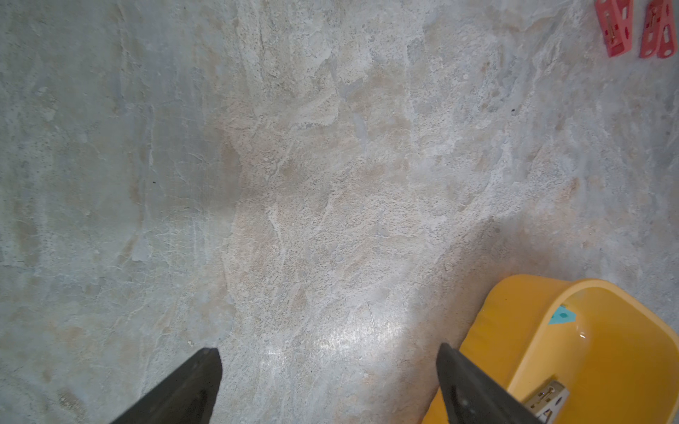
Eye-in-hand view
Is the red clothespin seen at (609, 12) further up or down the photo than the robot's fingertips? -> up
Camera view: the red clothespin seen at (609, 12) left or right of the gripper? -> right
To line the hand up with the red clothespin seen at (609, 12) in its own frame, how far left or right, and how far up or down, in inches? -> right: 10.8 inches / up: 6.0 inches
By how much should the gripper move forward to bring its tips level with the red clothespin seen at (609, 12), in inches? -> roughly 9.2 inches
